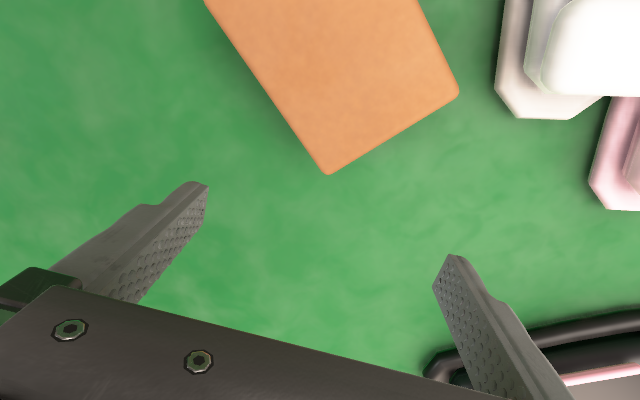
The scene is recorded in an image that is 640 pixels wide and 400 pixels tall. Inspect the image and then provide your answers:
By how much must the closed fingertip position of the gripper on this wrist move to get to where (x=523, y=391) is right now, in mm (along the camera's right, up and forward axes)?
(52, -34, -63)

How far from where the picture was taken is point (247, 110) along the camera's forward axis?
28.5cm

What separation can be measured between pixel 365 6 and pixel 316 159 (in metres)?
0.091

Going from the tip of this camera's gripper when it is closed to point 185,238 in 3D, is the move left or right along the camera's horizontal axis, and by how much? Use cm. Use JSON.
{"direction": "left", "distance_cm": 5.5}

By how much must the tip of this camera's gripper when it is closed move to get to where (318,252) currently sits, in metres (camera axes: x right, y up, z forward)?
(-0.004, -0.037, 0.190)

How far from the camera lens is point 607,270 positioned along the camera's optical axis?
33.7cm

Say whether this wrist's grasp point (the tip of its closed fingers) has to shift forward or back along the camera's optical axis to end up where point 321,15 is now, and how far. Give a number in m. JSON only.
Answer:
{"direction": "forward", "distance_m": 0.032}

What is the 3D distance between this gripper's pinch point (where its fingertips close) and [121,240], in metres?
0.082

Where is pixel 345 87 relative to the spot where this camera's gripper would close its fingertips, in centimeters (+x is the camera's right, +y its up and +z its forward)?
(1.3, 8.5, 4.7)

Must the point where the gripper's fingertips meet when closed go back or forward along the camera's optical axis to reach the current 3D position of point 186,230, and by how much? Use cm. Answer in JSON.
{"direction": "back", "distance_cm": 2.4}

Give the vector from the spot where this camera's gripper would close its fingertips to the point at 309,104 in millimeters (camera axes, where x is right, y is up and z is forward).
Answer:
(-9, 76, 52)

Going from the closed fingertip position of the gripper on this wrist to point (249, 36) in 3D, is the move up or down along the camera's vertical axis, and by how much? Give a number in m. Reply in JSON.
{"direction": "up", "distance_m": 0.111}

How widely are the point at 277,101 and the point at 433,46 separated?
0.313 ft

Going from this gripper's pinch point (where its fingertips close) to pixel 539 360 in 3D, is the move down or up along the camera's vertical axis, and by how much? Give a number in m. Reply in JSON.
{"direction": "down", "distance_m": 0.030}

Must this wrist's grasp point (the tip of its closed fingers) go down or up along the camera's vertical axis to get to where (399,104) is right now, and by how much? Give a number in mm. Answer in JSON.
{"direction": "up", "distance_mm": 75}

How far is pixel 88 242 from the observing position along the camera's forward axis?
9.0 centimetres

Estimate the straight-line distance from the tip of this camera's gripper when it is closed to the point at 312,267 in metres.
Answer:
0.206

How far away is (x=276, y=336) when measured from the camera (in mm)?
393

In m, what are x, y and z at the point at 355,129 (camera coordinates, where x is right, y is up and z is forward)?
(0.022, 0.044, 0.209)

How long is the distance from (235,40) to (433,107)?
0.404 ft
